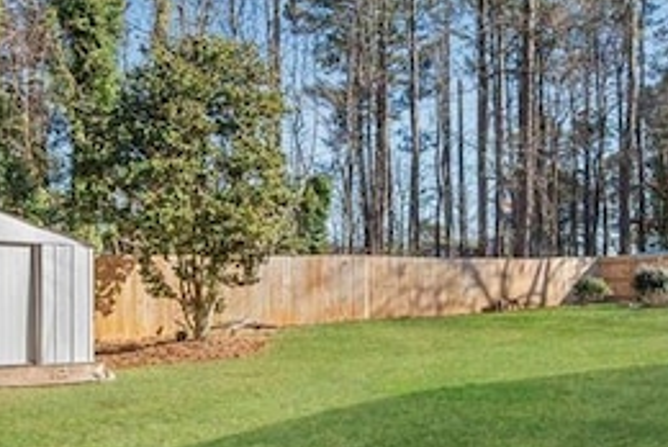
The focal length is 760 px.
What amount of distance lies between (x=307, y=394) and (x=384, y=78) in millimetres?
15620

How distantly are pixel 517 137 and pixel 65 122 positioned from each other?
37.6ft

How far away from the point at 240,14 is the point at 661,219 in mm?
13948

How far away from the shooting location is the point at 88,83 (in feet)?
47.5

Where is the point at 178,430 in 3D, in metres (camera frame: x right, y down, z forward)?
(-1.12, 1.50, 5.38)

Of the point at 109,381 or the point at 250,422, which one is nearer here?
the point at 250,422

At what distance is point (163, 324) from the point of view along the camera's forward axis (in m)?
11.6

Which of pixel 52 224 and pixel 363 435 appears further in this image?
pixel 52 224

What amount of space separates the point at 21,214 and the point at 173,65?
424 centimetres

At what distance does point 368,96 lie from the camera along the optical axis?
21.8 metres

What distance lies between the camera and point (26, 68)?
562 inches

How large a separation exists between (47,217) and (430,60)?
13.3 m

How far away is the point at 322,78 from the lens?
21891mm

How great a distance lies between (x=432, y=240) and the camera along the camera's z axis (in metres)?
25.2

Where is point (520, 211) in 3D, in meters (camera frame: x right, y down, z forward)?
(4.71, -0.25, 19.08)

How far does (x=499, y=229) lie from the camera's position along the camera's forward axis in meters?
21.5

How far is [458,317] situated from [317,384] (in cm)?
744

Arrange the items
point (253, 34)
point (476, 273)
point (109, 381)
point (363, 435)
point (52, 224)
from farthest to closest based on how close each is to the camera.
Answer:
point (253, 34), point (476, 273), point (52, 224), point (109, 381), point (363, 435)

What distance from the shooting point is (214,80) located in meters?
10.8

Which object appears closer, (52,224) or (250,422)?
(250,422)

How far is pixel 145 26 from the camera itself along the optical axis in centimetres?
1719

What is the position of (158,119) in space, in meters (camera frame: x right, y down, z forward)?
(-2.42, -1.41, 10.56)

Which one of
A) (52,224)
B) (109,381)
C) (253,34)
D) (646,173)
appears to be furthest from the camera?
(646,173)
